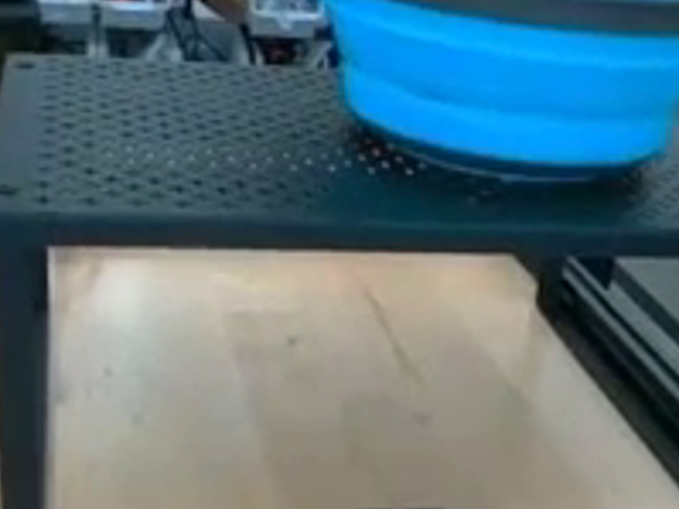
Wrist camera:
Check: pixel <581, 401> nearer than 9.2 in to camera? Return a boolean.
false

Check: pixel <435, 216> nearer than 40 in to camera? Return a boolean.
true

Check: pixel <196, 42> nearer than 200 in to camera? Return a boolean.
true

